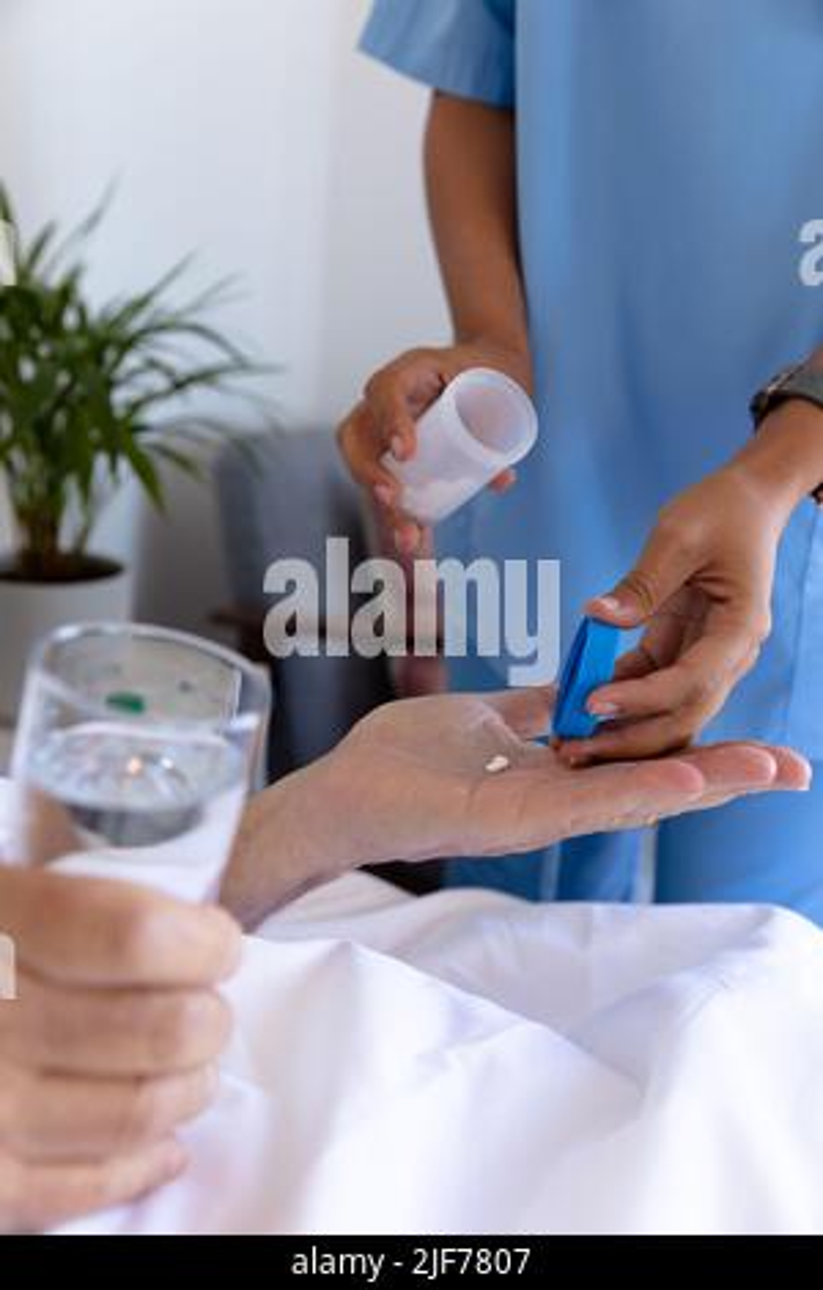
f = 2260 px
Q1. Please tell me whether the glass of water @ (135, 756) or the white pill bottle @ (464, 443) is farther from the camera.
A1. The white pill bottle.

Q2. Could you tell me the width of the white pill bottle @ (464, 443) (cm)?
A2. Approx. 3.8 cm.

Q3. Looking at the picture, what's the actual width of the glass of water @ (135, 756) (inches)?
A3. Approx. 2.9 in.

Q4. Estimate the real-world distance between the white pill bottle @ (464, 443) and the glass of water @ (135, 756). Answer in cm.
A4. Approx. 27.7 cm.

